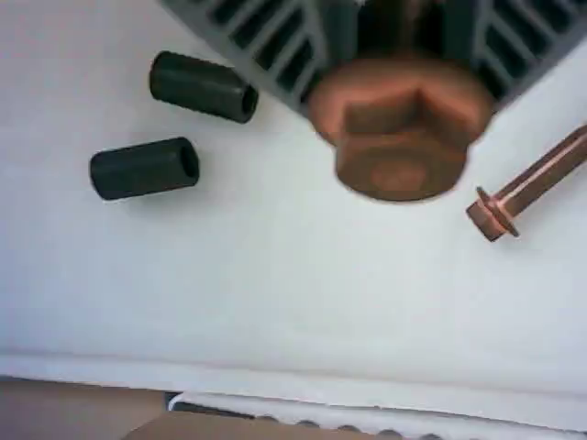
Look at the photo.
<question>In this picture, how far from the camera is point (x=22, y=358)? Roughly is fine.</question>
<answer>27 centimeters</answer>
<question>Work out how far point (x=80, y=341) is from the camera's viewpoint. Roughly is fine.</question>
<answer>28 centimeters</answer>
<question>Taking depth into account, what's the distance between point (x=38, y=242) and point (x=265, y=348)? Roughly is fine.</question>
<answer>17 centimeters</answer>
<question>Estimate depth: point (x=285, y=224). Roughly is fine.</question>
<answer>30 centimeters</answer>
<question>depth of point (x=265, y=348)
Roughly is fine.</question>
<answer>30 centimeters</answer>
